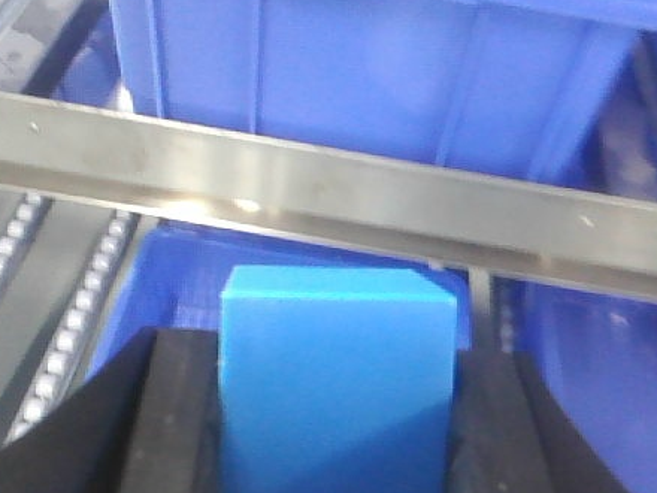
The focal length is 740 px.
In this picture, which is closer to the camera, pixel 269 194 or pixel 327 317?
pixel 327 317

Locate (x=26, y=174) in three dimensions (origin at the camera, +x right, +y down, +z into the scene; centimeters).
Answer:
(-22.2, -5.3, 54.0)

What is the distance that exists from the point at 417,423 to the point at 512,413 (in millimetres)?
16

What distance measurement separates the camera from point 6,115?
511 millimetres

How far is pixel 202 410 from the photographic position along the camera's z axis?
0.10m

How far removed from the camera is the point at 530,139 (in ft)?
1.70

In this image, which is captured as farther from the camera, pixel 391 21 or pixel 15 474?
pixel 391 21

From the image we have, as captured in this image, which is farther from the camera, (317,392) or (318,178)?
(318,178)

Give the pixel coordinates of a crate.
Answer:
[306,259]

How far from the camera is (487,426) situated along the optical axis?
9.7 cm

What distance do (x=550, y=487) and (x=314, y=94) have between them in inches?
17.50

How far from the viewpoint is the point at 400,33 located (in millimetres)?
460

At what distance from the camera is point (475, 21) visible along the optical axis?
0.45 metres

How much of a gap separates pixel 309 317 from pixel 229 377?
1.5 cm

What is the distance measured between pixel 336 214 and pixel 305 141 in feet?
0.19

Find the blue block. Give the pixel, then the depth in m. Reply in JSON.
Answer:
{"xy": [338, 395], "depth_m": 0.108}

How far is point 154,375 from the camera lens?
0.337 ft

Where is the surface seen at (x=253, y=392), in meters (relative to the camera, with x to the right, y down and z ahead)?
(-0.011, 0.021, 0.107)

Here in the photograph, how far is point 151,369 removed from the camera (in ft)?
0.34
